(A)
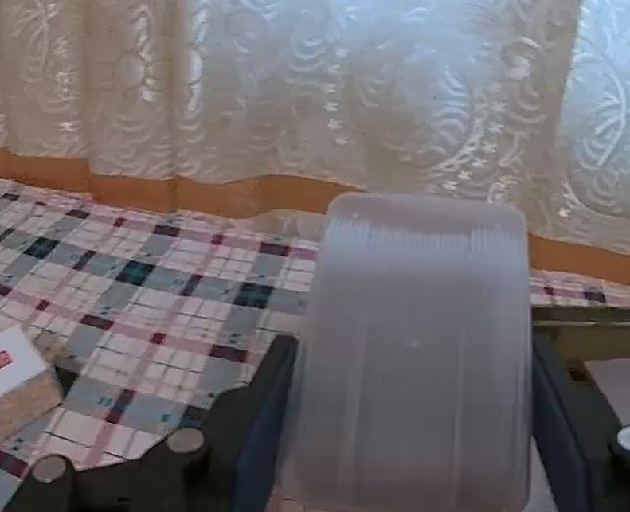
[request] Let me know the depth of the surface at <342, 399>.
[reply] 10.1 cm
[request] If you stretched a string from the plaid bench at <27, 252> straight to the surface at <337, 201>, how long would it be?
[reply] 29.1 cm
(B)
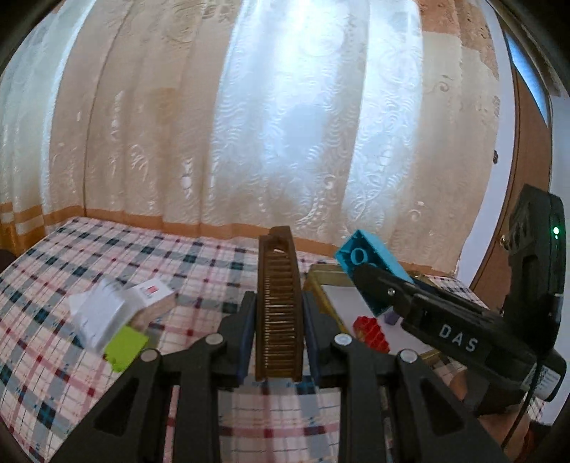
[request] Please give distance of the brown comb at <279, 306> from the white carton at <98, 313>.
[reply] 18.6 cm
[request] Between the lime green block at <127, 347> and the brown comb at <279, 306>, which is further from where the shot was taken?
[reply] the lime green block
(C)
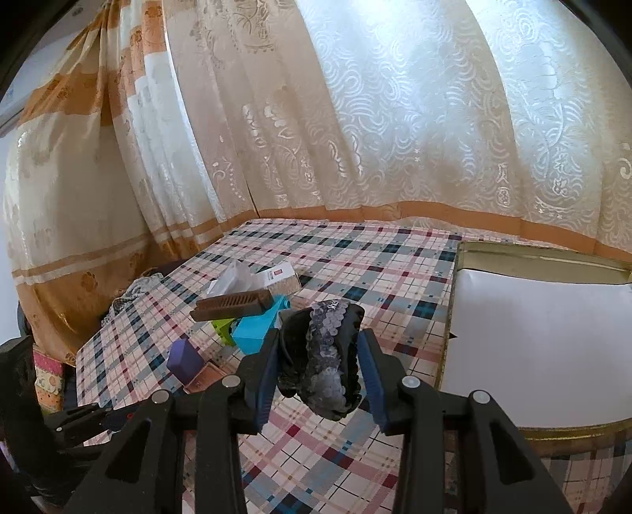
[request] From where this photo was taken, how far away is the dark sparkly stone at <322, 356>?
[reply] 10.5 cm
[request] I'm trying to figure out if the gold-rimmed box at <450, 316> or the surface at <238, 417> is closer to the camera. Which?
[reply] the surface at <238, 417>
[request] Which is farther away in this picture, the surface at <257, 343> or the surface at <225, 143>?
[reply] the surface at <225, 143>
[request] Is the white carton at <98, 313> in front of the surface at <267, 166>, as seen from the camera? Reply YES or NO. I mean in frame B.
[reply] YES
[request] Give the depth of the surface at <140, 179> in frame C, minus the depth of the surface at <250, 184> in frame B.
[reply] 45.0 cm
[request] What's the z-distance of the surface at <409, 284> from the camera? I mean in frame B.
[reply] 11.2 cm
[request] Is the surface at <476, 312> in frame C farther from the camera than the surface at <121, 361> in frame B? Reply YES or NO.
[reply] YES
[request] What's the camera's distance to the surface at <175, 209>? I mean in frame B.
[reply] 39.8 cm
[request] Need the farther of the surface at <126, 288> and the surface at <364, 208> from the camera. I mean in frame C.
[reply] the surface at <126, 288>
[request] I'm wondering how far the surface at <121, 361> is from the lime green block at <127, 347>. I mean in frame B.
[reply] 1.5 cm
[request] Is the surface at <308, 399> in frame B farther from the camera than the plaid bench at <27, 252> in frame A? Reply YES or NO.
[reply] NO
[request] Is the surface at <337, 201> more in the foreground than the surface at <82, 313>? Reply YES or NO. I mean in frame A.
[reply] YES
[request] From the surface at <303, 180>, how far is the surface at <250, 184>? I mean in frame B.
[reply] 10.3 cm
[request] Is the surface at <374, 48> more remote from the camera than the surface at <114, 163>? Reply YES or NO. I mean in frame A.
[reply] NO
